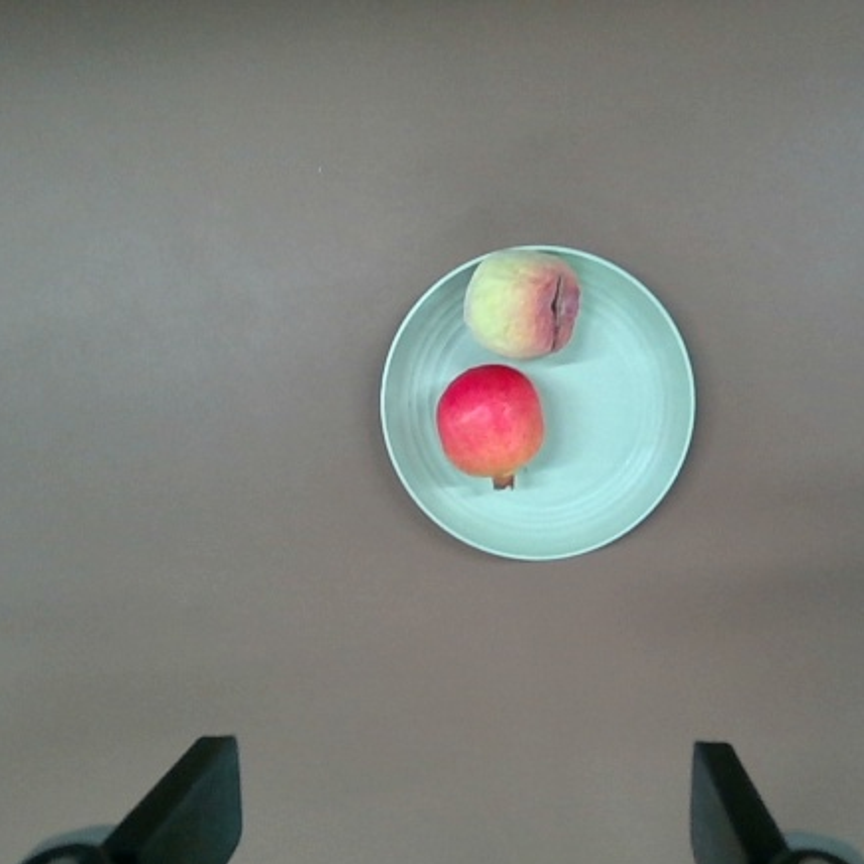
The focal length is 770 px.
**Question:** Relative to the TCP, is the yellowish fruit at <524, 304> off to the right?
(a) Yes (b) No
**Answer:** a

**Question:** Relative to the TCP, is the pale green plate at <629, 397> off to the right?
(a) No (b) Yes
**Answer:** b

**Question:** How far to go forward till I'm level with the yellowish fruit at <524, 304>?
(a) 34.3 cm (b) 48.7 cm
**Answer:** a

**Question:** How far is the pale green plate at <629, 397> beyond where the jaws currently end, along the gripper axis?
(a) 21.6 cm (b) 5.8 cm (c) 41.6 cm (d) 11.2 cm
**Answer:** c

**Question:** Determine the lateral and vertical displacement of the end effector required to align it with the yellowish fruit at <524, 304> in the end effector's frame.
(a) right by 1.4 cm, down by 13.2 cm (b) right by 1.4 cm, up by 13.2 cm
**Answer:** b

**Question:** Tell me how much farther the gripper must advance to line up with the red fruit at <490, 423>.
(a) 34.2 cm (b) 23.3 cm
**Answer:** a

